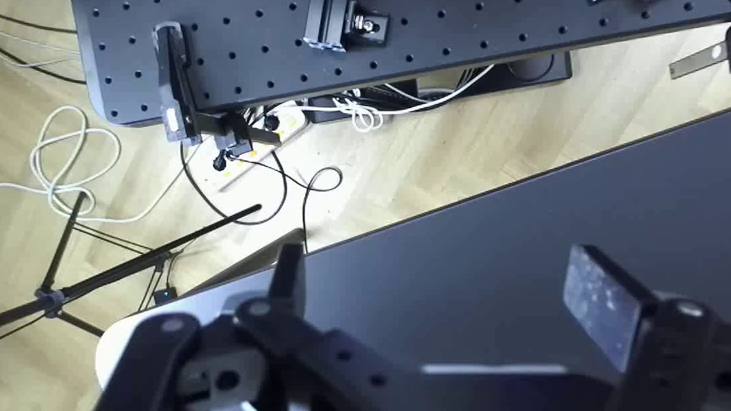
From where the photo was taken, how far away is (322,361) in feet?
0.291

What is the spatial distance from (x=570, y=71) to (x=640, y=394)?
110.8cm

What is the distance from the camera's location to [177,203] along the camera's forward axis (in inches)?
49.43

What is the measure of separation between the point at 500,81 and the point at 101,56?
2.827ft

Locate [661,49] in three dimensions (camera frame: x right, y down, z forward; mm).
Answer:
(631, -334, 1070)

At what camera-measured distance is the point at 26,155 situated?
129.7 cm

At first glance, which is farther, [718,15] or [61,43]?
[61,43]

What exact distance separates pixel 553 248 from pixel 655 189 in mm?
94

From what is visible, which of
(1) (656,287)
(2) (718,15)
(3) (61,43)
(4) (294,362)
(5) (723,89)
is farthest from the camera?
(3) (61,43)

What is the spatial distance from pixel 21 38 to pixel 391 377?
61.24 inches

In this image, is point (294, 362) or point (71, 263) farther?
point (71, 263)

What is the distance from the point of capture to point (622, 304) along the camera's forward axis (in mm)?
132

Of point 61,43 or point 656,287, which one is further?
point 61,43

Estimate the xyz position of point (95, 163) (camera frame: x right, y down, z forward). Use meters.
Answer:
(-0.718, -0.111, 1.276)

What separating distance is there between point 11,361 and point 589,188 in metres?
1.602

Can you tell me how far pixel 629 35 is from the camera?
393 millimetres

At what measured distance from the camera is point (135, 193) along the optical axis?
1271 millimetres

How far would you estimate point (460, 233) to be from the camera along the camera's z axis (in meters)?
0.439

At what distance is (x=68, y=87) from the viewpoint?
4.126 feet

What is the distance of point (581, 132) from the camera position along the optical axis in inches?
43.45

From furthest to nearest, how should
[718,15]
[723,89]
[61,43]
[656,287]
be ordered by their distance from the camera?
[61,43] → [723,89] → [656,287] → [718,15]

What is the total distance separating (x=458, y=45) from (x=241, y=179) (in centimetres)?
90.6

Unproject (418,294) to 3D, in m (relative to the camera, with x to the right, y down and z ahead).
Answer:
(0.048, 0.082, 0.450)
